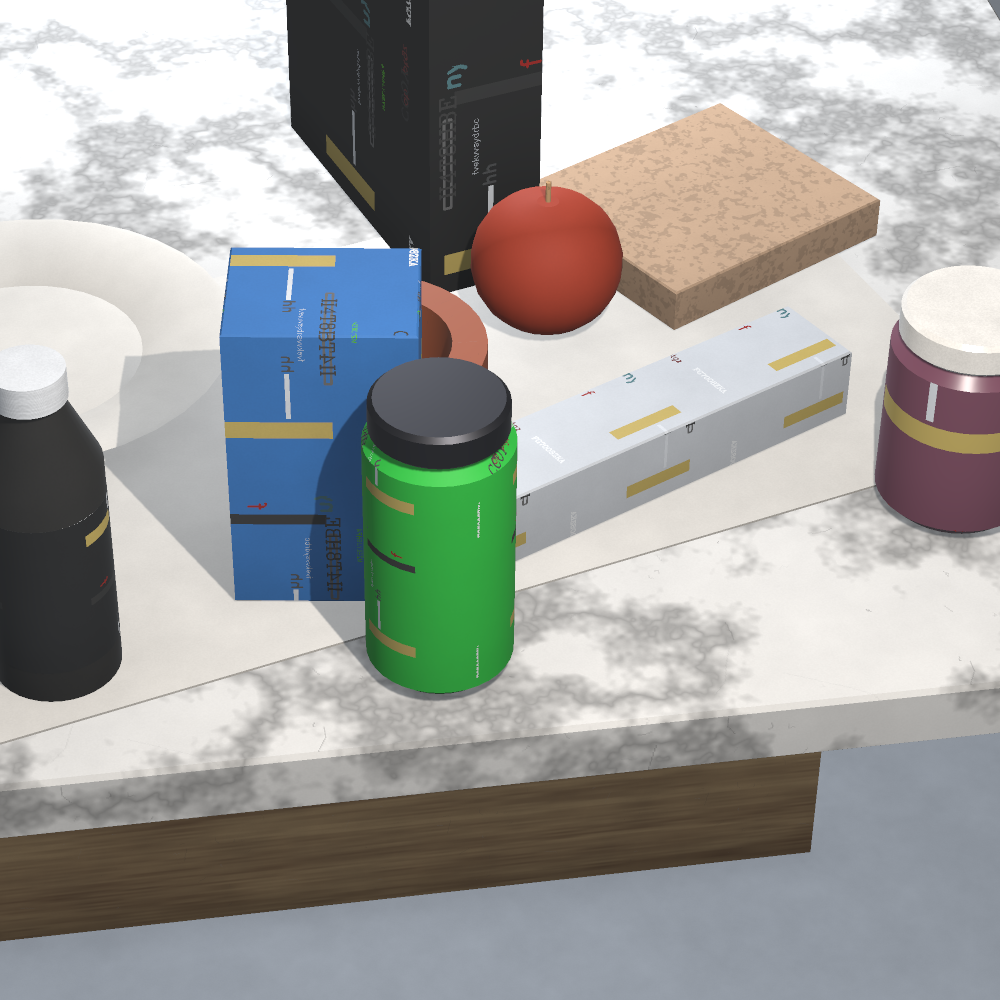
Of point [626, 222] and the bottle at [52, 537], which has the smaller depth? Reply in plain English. From the camera's viewpoint, the closer of point [626, 222] and the bottle at [52, 537] is the bottle at [52, 537].
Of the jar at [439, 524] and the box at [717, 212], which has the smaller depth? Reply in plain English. From the camera's viewpoint, the closer of the jar at [439, 524] and the box at [717, 212] is the jar.
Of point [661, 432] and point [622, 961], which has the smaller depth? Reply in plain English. From the camera's viewpoint, the closer of point [661, 432] and point [622, 961] is point [661, 432].
